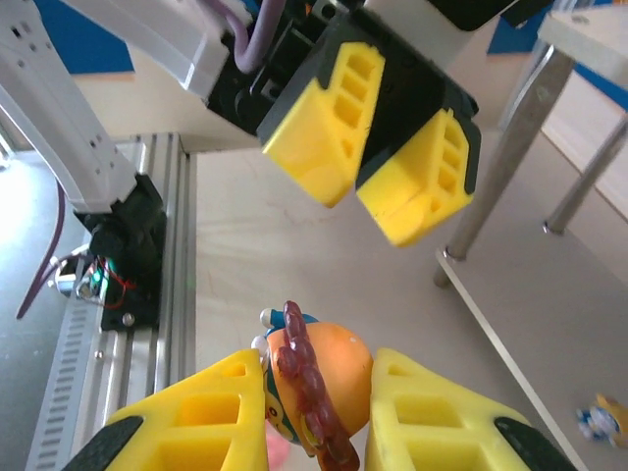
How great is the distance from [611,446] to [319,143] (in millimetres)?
424

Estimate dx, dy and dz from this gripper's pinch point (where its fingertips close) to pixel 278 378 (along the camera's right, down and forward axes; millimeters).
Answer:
(-8, -4, -15)

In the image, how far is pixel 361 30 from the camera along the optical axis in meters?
0.15

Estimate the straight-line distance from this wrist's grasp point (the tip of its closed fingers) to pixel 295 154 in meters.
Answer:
0.07

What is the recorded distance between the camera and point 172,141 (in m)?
0.73

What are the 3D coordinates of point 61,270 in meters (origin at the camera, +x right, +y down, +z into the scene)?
(-0.348, 0.048, 0.530)

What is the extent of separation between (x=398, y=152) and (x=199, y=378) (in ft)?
0.45

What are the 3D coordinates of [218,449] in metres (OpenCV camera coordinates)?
(-0.014, 0.032, 0.056)

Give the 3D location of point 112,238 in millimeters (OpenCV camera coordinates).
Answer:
(-224, 4, 430)

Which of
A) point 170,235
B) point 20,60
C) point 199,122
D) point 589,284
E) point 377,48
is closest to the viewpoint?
point 377,48

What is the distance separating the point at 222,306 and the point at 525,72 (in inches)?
29.67

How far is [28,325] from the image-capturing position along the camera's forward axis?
0.48m

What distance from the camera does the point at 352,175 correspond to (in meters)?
0.13

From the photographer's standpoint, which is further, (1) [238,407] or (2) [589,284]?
(2) [589,284]

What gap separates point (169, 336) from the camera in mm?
474

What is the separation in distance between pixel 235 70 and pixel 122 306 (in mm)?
362

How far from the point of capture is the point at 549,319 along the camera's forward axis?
44.0 centimetres

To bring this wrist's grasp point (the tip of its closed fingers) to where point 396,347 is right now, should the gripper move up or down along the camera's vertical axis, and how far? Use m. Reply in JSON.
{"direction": "down", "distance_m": 0.106}

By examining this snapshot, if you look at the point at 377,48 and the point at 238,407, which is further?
the point at 377,48

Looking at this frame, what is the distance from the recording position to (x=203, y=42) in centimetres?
24.6

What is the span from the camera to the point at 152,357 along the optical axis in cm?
45.9

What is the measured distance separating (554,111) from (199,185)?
0.71 metres

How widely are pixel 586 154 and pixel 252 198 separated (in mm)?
618

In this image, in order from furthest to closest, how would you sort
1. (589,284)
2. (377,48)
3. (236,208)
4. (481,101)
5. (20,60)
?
(481,101)
(236,208)
(589,284)
(20,60)
(377,48)

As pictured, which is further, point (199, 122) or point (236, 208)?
point (199, 122)

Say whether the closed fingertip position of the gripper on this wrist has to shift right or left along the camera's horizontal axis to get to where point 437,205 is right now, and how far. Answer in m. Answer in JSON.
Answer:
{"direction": "right", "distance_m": 0.046}

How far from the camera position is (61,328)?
1.569ft
